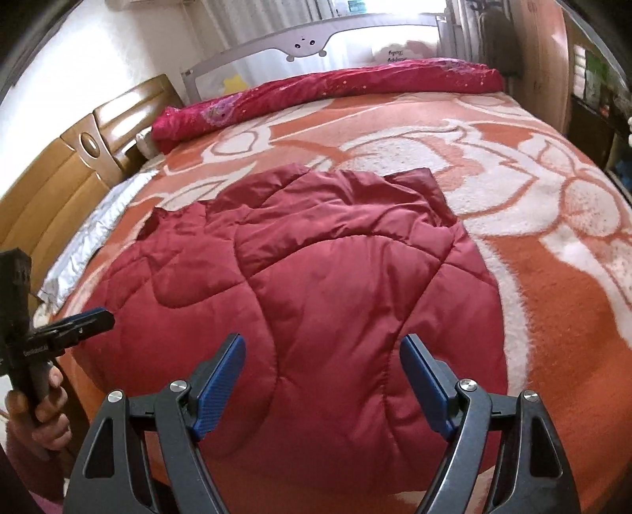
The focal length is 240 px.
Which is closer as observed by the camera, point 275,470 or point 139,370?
point 275,470

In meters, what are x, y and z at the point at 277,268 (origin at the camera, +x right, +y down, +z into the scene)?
(-0.031, -0.002, 0.174)

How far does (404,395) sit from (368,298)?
6.2cm

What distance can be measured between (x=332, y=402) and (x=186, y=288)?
0.465 ft

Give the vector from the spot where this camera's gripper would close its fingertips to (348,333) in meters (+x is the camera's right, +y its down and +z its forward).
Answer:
(0.015, 0.000, 0.008)

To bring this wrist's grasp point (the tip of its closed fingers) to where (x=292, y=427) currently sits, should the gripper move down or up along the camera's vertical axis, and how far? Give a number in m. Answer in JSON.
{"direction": "down", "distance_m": 0.049}

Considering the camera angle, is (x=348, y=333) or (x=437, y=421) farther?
(x=348, y=333)

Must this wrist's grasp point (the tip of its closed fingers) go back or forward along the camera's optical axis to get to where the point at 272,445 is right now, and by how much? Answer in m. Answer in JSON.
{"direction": "back", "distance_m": 0.020}

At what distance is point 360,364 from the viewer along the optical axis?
12.8 cm

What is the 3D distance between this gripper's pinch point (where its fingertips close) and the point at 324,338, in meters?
0.010

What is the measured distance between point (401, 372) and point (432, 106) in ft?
2.669

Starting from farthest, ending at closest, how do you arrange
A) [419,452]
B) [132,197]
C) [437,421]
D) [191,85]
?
[191,85] > [132,197] > [419,452] > [437,421]

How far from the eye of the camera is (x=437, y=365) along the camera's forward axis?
0.083m

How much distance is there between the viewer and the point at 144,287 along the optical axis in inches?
7.93

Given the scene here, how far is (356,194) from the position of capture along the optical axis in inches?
8.43

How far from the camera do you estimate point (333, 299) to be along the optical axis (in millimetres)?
151

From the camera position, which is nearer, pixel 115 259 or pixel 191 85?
pixel 115 259

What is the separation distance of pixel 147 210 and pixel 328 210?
0.694 metres

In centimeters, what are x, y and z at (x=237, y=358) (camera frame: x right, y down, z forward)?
(-3.9, 4.1, 10.4)

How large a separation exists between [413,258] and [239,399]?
147 millimetres

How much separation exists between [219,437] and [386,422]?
0.099m

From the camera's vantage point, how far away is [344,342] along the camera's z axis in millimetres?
135

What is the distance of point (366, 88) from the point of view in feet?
2.541

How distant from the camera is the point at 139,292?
0.199 meters

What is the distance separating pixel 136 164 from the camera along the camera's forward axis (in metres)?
1.036

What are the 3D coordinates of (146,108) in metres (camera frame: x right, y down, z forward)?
(-1.173, -1.098, 1.035)

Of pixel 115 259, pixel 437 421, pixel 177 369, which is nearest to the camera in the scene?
pixel 437 421
